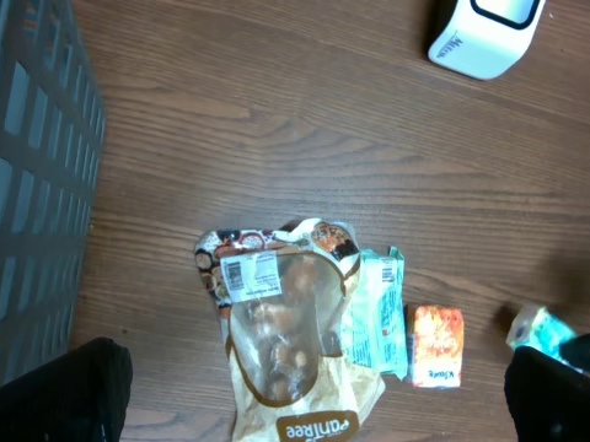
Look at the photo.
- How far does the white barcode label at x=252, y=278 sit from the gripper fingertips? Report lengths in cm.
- 24.8 centimeters.
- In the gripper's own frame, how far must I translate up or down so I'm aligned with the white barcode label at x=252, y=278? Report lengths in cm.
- Down: 11.8 centimeters.
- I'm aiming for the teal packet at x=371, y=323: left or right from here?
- Right.
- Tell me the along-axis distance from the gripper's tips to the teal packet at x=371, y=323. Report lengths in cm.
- 22.4 centimeters.
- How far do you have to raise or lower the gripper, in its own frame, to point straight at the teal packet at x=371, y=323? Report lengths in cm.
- Down: 17.8 centimeters.
